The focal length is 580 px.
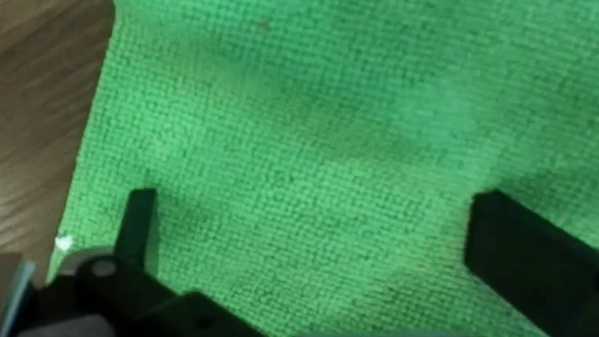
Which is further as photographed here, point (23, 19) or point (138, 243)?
point (23, 19)

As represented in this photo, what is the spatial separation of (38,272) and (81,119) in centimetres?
5.4

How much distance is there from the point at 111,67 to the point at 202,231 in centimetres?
5.3

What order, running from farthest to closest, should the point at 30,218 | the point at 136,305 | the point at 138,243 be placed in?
the point at 30,218
the point at 138,243
the point at 136,305

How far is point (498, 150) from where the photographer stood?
0.16m

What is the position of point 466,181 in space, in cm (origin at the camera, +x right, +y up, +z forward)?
(4.3, -0.3, 16.0)

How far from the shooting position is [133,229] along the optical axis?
12.7 centimetres

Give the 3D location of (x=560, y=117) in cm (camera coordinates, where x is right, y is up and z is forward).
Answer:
(6.3, 1.3, 15.0)

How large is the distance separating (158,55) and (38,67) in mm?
34

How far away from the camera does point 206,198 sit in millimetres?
161

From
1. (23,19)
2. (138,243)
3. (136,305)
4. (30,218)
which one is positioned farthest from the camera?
(30,218)

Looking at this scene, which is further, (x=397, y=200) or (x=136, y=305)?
(x=397, y=200)

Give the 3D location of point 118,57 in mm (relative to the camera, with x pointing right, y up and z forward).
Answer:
(-48, 29, 147)

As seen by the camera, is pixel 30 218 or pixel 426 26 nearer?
pixel 426 26

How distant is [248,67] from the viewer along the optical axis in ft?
0.48

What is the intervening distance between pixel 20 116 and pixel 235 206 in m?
0.07

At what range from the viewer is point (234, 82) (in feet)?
0.49

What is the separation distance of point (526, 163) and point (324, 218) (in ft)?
0.17

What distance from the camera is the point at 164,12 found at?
0.14 meters

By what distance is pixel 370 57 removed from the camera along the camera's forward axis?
0.14 metres

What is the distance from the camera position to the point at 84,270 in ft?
0.35

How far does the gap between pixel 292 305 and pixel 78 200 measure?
0.07 m

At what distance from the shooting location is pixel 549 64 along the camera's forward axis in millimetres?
145
